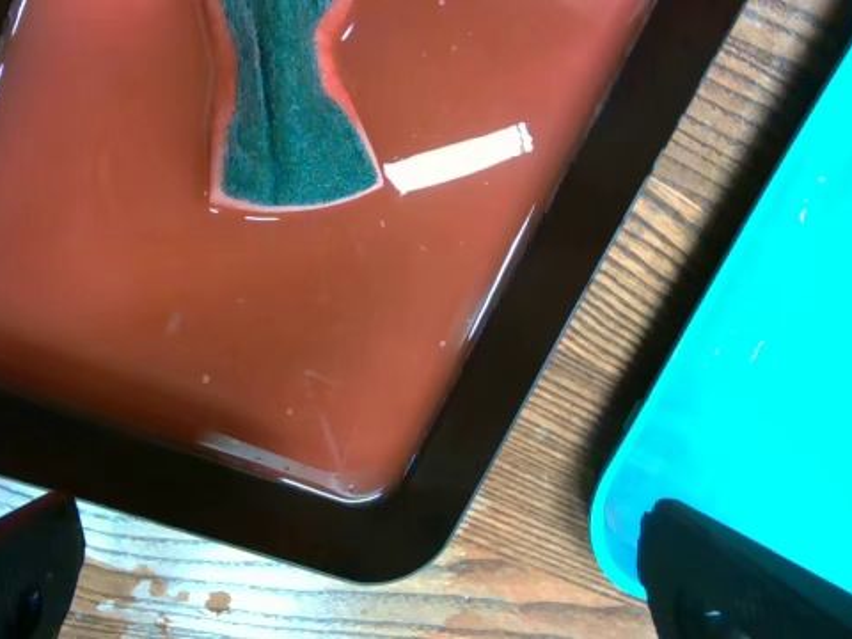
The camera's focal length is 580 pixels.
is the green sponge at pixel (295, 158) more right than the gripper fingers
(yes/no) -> no
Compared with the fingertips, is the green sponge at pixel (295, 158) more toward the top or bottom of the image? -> top
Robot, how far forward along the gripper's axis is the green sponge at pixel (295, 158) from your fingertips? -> approx. 3.6 in
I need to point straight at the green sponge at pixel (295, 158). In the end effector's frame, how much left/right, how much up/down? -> left by 0.7 in, then up by 1.7 in
